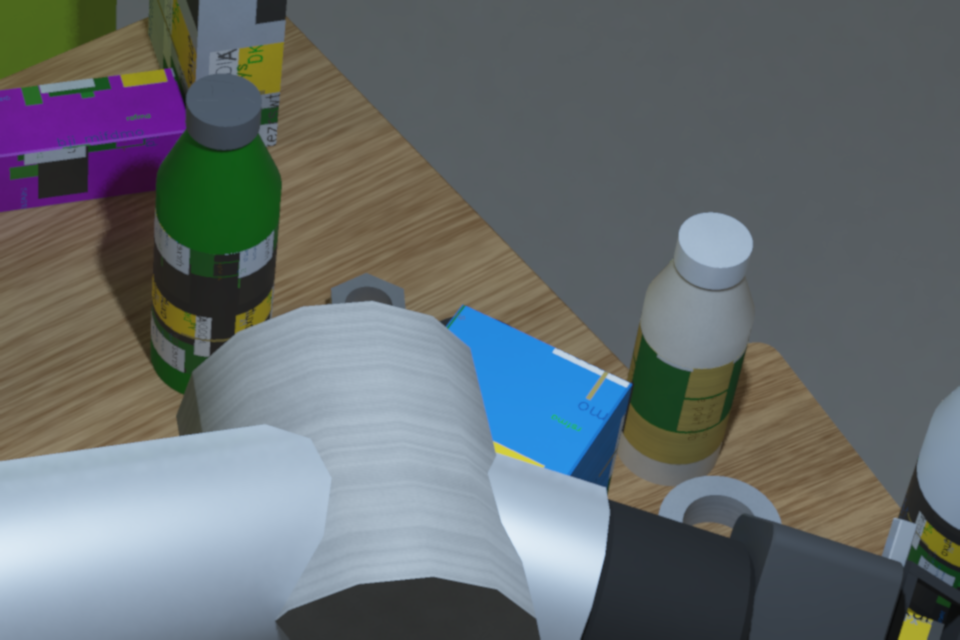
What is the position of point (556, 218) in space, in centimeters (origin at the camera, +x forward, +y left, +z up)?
(249.3, -6.2, 8.3)

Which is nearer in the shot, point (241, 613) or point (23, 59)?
point (241, 613)

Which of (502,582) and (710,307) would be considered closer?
(502,582)

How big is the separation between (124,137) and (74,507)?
1.748 feet

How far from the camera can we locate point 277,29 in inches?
53.51

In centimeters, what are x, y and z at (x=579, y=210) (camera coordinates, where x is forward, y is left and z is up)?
(250.2, -8.2, 9.0)

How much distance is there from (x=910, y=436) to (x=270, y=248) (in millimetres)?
1202

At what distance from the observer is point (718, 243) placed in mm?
1223

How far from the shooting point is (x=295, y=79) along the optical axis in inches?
56.95

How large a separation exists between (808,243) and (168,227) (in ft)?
4.336

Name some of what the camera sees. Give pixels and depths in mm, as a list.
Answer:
- bottle [689,353]: 1243 mm

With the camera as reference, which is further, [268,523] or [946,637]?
[946,637]

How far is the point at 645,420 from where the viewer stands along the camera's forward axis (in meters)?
1.283

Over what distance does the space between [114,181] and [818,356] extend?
3.730ft

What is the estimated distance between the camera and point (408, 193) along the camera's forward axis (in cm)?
140.5

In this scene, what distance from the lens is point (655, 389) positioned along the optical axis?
1.266m

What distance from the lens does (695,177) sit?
2541 millimetres

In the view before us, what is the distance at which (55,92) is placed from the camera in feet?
4.504
